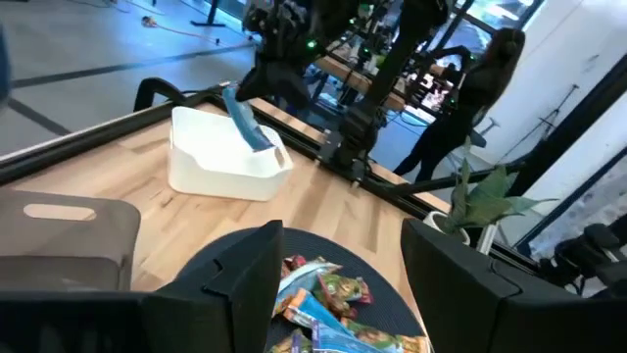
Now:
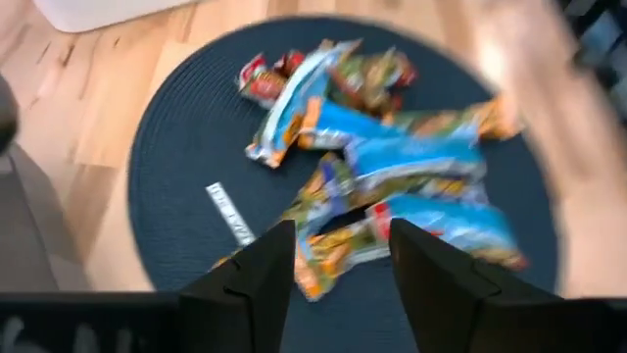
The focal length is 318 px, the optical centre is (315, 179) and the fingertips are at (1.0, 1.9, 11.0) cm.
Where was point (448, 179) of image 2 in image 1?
out of view
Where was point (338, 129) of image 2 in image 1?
[311, 315]
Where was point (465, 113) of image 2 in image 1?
[395, 339]
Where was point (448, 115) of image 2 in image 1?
[383, 335]
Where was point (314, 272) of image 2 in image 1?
out of view
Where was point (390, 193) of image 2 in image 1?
out of view
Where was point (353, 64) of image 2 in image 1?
[333, 278]
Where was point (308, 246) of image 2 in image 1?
out of view
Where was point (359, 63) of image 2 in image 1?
[337, 279]
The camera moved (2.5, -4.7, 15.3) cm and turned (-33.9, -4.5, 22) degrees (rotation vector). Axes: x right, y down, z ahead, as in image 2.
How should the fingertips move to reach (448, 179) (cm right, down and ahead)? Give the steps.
Match in image 1: out of view, so can't triangulate
Depth by eye ≈ 24.6 cm
Right of the camera = (x - centre x) · depth / focal length = (448 - 315) · 24.6 / 318 = 10.3 cm
Down from the camera = (y - centre y) · depth / focal length = (179 - 179) · 24.6 / 318 = 0.0 cm
From the fingertips = (right, down, depth) - fingertips = (10.3, 0.0, 24.6) - (1.0, 1.9, 11.0) = (9.3, -1.9, 13.6) cm
Between the fingers? no
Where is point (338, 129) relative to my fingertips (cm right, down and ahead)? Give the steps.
Match in image 1: (311, 315)
Lens distortion: small, but the point shifts too little to triangulate reliably
Depth by eye ≈ 25.3 cm
Right of the camera = (x - centre x) · depth / focal length = (338 - 315) · 25.3 / 318 = 1.8 cm
Down from the camera = (y - centre y) · depth / focal length = (129 - 179) · 25.3 / 318 = -4.0 cm
From the fingertips = (right, down, depth) - fingertips = (1.8, -4.0, 25.3) - (1.0, 1.9, 11.0) = (0.8, -5.9, 14.3) cm
Between the fingers? no
